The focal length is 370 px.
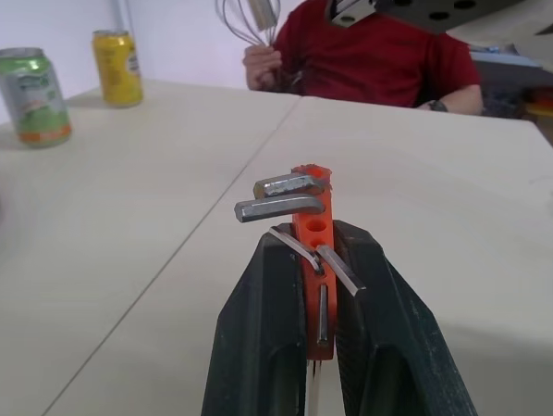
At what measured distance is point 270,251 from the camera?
0.262 feet

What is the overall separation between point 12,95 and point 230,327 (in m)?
0.48

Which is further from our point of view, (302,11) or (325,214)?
(302,11)

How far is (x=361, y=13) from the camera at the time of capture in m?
0.13

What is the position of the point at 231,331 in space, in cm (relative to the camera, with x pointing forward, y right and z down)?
(6.3, -0.8, 2.1)

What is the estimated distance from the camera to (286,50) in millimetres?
1002

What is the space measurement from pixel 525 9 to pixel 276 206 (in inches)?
3.84

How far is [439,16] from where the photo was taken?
0.11 m

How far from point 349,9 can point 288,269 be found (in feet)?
0.34

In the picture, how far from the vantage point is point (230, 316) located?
6.5 centimetres

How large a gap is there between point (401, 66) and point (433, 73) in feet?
0.28

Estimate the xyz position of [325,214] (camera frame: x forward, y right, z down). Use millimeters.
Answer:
(86, 11, 2)

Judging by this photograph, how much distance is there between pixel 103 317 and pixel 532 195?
432mm

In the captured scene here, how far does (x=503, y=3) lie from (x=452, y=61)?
0.89 m

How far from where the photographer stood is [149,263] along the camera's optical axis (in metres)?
0.29

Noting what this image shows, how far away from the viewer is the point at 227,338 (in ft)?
0.20

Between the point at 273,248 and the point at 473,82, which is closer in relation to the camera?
the point at 273,248

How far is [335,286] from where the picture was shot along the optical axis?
7.4 cm

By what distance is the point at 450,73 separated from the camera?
869 mm

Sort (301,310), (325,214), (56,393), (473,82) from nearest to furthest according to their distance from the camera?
(301,310) < (325,214) < (56,393) < (473,82)

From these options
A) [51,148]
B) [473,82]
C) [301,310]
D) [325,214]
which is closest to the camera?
[301,310]

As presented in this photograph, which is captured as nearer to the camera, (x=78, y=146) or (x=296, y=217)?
(x=296, y=217)

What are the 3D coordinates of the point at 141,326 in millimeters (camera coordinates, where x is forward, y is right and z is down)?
(238, -88, 78)
